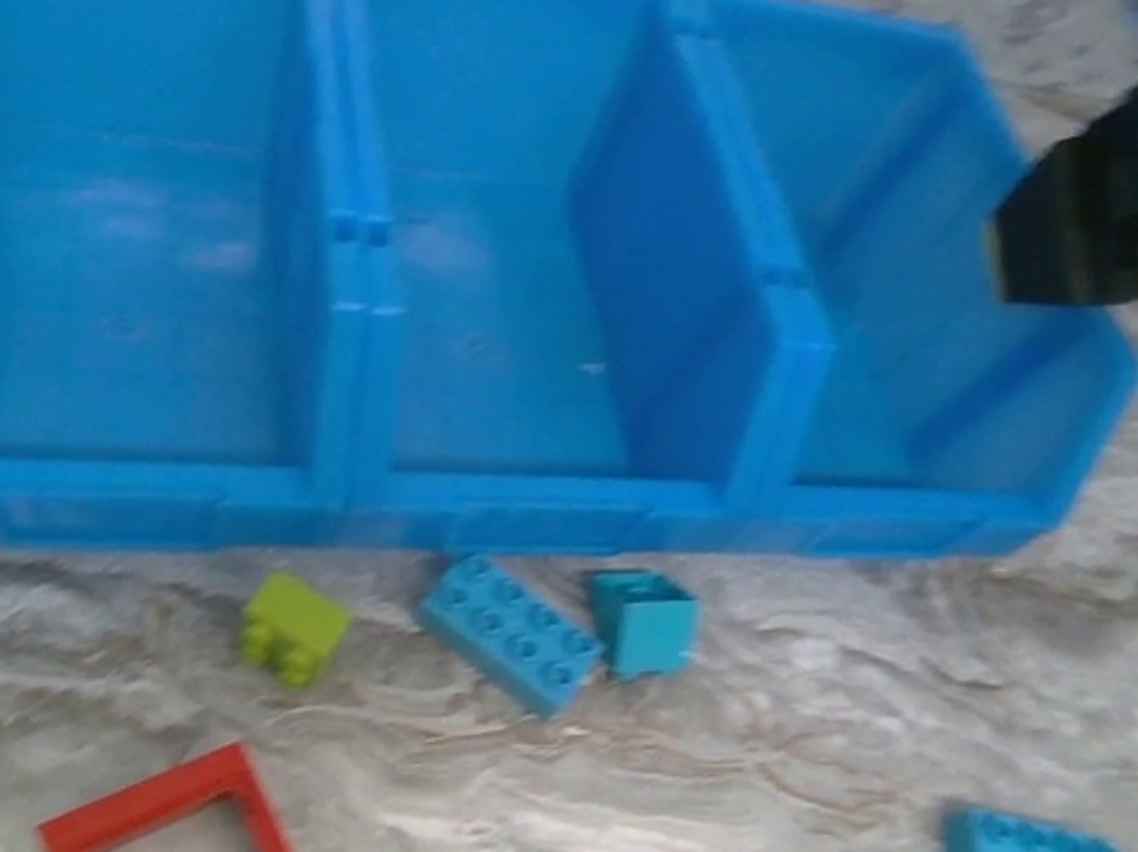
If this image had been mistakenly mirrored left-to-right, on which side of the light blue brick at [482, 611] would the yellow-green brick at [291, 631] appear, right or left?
Right

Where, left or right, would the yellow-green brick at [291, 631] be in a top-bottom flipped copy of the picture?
Left

